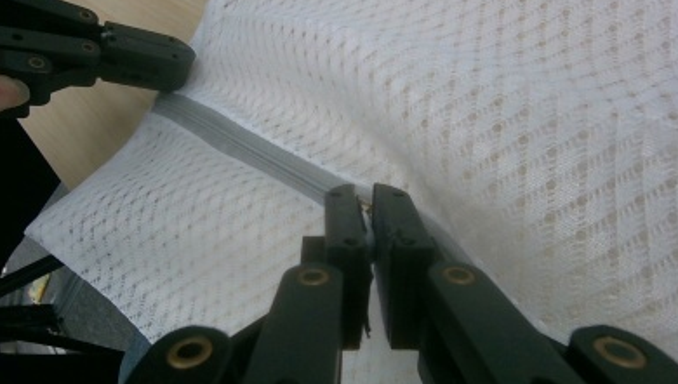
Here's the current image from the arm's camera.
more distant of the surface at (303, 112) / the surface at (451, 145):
surface at (303, 112)
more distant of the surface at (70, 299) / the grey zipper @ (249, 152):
surface at (70, 299)
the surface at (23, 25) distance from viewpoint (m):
0.153
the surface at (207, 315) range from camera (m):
0.161
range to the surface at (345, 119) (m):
0.154
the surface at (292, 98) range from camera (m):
0.168
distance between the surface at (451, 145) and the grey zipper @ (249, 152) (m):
0.090
